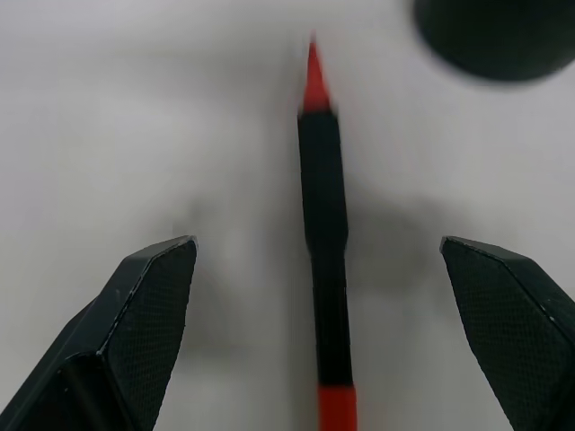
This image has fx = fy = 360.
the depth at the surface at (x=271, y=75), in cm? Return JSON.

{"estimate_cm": 11.8}

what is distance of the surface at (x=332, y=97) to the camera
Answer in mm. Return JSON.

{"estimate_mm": 116}

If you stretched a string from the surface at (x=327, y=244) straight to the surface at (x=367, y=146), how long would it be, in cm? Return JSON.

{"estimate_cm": 3.5}

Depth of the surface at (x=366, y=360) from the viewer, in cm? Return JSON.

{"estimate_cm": 10.0}

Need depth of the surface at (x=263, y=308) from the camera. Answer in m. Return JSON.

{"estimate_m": 0.105}

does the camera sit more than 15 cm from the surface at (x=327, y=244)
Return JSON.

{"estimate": false}

